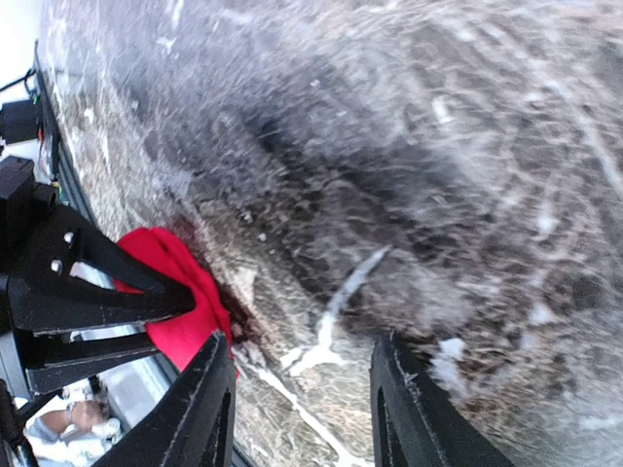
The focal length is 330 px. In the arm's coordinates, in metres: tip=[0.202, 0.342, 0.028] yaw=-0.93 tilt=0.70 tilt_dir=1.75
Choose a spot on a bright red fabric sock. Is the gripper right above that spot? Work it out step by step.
Bright red fabric sock: at (180, 336)
Going straight down, the gripper lands at: (349, 317)
Error right in the image: about -0.066 m
Error up in the image: about -0.026 m
Image right, in the arm's axes = (cos(yaw), sin(yaw)) = (cos(-0.93), sin(-0.93)) = (0.598, -0.802)
Image up, in the arm's axes = (-sin(yaw), cos(yaw)) = (0.802, 0.598)
Move = error right * image right + error up * image up = -0.066 * (0.598, -0.802) + (-0.026) * (0.802, 0.598) = (-0.060, 0.037) m
Target = tip + move = (0.202, 0.342) + (-0.060, 0.037) = (0.142, 0.379) m
Length of the move = sqrt((-0.060)^2 + 0.037^2) = 0.070 m
Lined up (within 0.02 m)? 0.070 >= 0.02, so no
